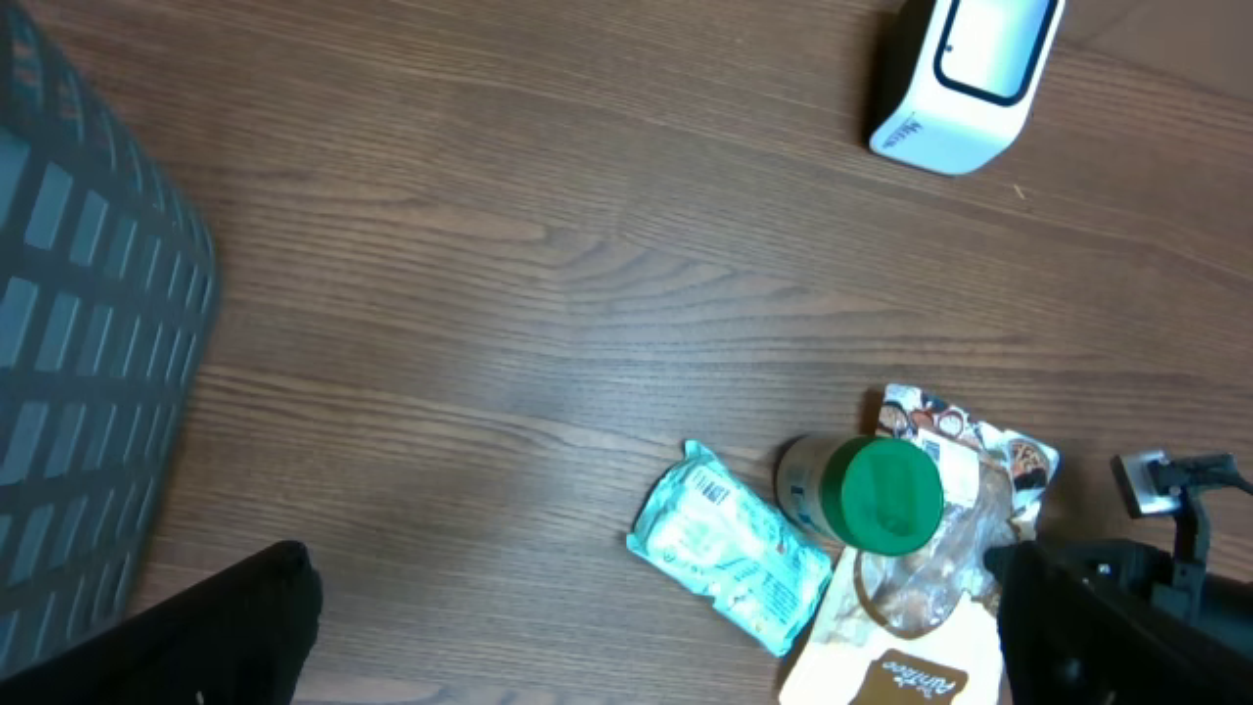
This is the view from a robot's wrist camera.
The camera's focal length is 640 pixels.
For the packet at (711, 535) versus the grey basket at (106, 245), the deeper object is the packet.
The span of the packet at (711, 535) from edge to edge is 68 millimeters.
Based on the photo, the length of the packet at (711, 535) is estimated at 121 millimeters.
